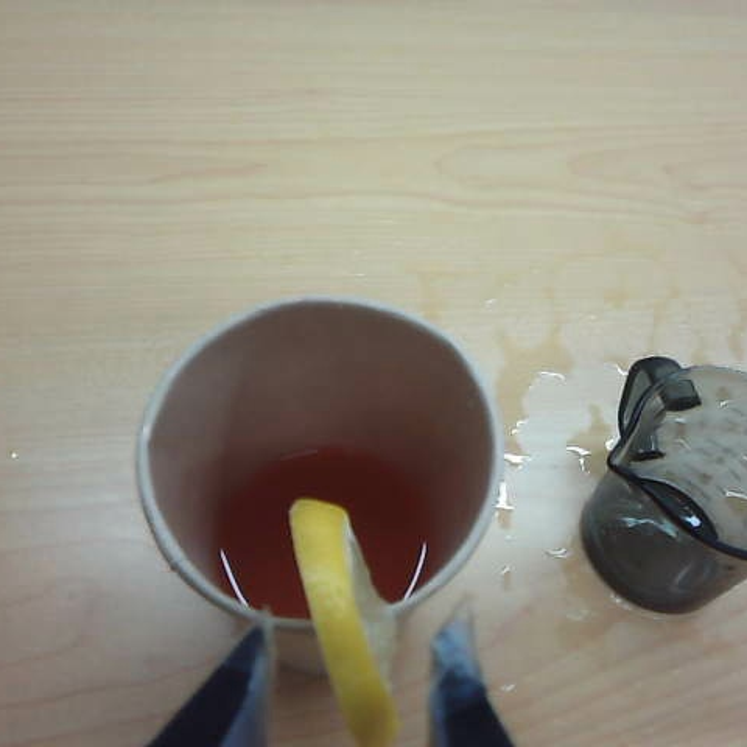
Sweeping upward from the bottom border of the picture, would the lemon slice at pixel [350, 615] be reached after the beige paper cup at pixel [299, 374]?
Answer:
No
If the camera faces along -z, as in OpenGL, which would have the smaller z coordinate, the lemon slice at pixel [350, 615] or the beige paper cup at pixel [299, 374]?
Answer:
The beige paper cup
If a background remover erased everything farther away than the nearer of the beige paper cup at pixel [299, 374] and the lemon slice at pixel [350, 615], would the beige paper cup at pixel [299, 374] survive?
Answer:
No
